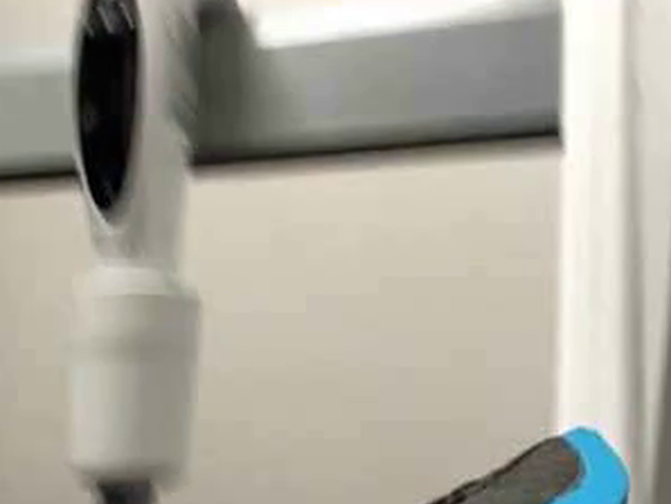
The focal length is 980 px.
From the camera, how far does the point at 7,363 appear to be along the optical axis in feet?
3.995

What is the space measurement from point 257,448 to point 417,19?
2.708 feet

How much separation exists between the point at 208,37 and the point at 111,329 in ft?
0.341

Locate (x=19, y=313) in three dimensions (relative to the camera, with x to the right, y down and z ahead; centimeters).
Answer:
(-36.8, 7.6, 121.2)

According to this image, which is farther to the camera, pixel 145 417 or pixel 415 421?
pixel 415 421

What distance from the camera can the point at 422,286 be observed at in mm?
1016

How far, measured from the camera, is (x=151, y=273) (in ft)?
0.970

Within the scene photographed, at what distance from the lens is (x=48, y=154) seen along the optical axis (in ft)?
1.142

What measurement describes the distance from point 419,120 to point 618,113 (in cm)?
6.0

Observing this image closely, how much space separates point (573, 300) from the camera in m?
0.256

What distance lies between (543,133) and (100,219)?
0.133 metres

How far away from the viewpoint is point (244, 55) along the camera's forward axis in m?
0.324

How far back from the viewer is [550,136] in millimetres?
286

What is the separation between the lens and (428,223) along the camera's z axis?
101.6cm

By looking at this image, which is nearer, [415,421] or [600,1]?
[600,1]

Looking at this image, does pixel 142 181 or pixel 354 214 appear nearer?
pixel 142 181

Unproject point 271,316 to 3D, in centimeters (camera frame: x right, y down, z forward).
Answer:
(-6.9, 7.0, 107.8)

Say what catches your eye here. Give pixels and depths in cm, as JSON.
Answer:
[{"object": "pipette", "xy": [131, 244], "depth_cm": 29.8}]
